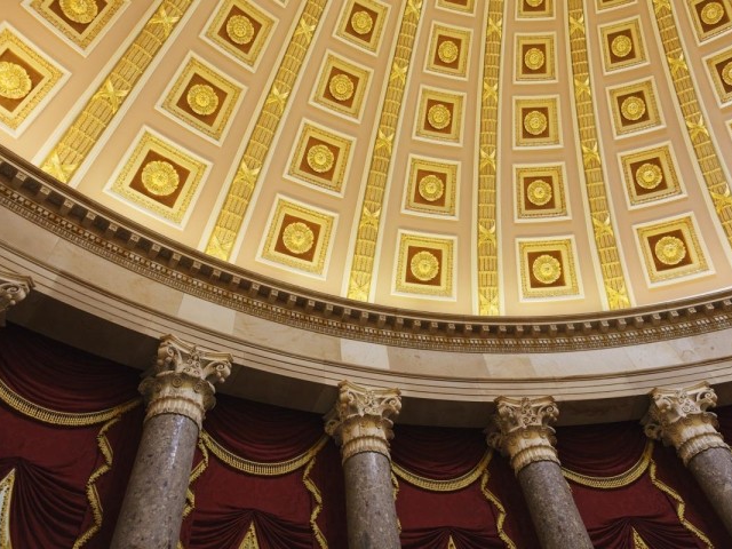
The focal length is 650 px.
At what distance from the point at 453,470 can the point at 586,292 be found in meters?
5.15

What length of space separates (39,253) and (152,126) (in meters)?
3.92

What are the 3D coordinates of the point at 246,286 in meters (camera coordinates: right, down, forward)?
(-1.97, 0.20, 10.72)

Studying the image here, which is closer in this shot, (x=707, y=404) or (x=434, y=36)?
(x=707, y=404)

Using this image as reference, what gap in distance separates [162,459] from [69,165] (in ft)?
17.8

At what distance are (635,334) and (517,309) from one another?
2371 mm

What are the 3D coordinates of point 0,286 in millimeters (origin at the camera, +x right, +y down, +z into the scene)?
(-4567, 150, 8159)

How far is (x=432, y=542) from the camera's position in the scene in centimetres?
968

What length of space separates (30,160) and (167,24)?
3788mm

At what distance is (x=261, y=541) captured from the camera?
8933 mm

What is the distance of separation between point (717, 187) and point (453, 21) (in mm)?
6917

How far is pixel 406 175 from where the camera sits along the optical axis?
14365 millimetres

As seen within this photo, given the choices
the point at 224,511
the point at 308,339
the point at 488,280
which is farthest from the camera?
the point at 488,280

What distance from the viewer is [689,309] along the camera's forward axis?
1179 cm

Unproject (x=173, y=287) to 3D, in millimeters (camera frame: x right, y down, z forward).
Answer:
(-3017, 206, 10187)

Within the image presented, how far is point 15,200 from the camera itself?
9195 mm

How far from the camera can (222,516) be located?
894 cm

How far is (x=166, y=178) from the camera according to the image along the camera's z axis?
1194cm

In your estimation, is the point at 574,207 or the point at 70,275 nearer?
the point at 70,275

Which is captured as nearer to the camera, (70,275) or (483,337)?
(70,275)

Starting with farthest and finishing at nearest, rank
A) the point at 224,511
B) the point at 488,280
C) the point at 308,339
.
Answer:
the point at 488,280
the point at 308,339
the point at 224,511

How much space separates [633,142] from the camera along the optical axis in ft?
48.3

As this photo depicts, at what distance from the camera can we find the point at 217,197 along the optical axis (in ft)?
40.6
